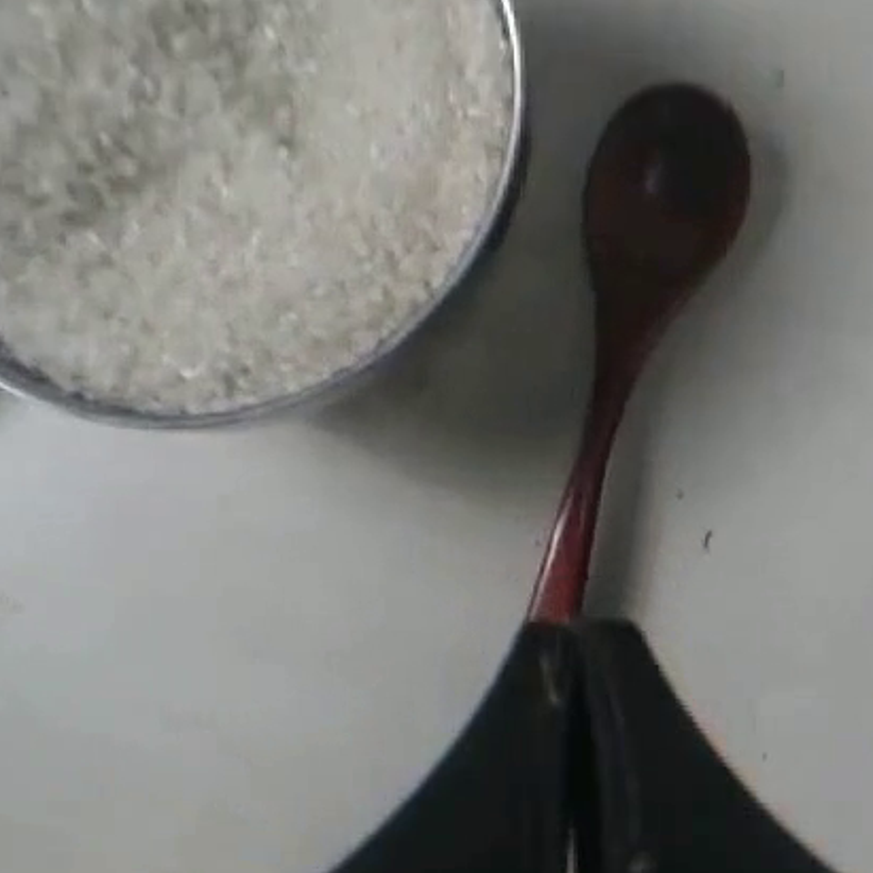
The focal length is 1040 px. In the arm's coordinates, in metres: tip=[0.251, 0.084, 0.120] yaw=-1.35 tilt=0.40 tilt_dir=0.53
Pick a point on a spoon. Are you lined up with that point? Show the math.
Spoon: at (668, 179)
Going straight down, the gripper lands at: (647, 562)
Error right in the picture ~ 0.004 m
Error up in the picture ~ 0.091 m
Picture right, in the arm's axes = (cos(yaw), sin(yaw)) = (cos(-1.35), sin(-1.35)) = (0.219, -0.976)
Picture up, in the arm's axes = (-sin(yaw), cos(yaw)) = (0.976, 0.219)
Move = error right * picture right + error up * picture up = 0.004 * (0.219, -0.976) + 0.091 * (0.976, 0.219) = (0.090, 0.016) m
New position = tip + move = (0.251, 0.084) + (0.090, 0.016) = (0.341, 0.100) m
Distance to move = sqrt(0.090**2 + 0.016**2) = 0.091 m
Lined up (within 0.02 m)? 0.091 >= 0.02, so no
